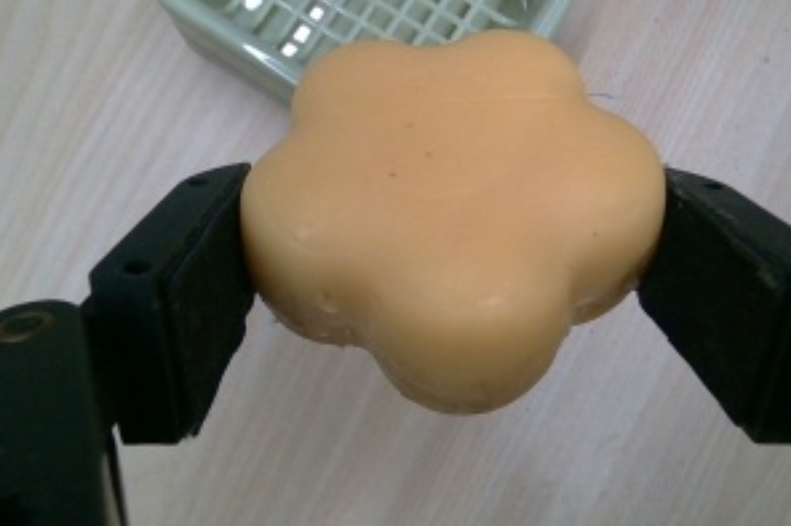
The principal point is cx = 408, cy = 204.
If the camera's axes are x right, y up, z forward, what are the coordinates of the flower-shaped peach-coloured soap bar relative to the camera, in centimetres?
(0.6, 0.1, 7.9)
